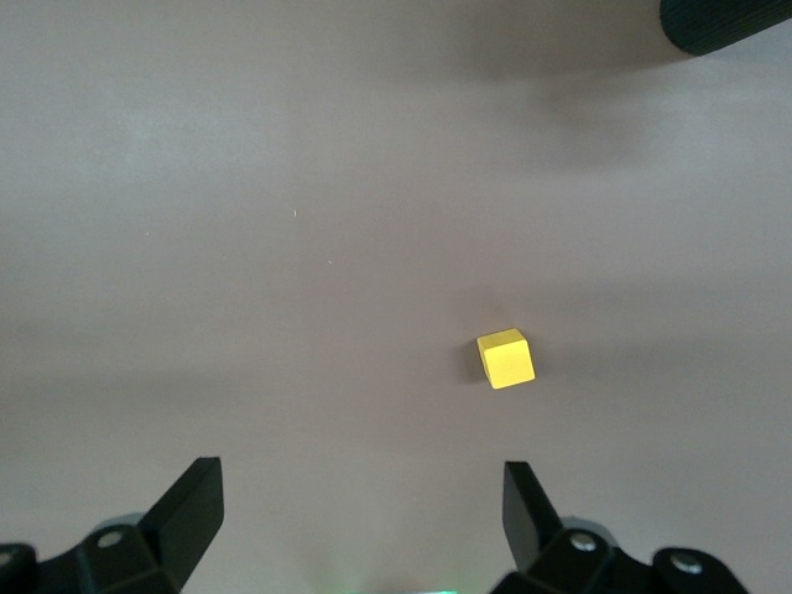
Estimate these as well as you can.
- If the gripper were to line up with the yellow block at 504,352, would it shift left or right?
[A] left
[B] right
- [B]
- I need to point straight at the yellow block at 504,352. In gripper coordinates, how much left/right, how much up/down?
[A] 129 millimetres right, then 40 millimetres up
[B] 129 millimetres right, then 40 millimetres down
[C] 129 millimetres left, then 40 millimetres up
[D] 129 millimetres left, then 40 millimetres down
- [B]
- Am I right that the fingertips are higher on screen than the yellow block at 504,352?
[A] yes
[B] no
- [B]
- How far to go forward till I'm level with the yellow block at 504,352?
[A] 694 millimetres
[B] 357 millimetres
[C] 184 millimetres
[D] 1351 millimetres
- [B]
